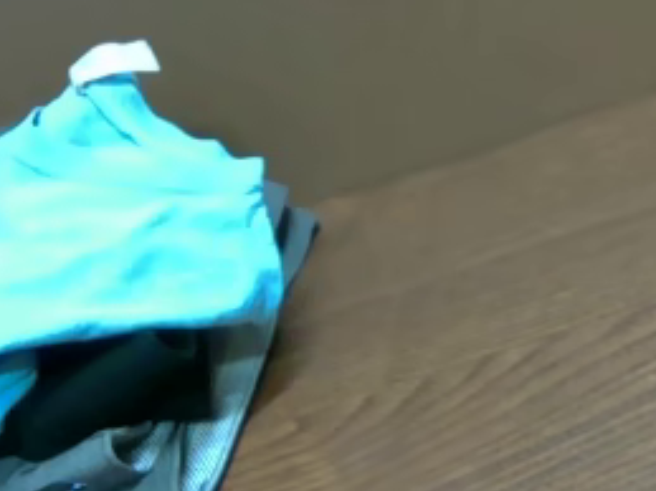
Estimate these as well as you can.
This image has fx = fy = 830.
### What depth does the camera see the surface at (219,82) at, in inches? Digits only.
23.4

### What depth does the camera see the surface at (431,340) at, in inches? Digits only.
16.8

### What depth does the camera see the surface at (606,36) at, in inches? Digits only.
22.2

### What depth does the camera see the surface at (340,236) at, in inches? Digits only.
22.7

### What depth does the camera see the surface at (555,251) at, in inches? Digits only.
17.8

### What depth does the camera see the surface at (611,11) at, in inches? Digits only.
21.9

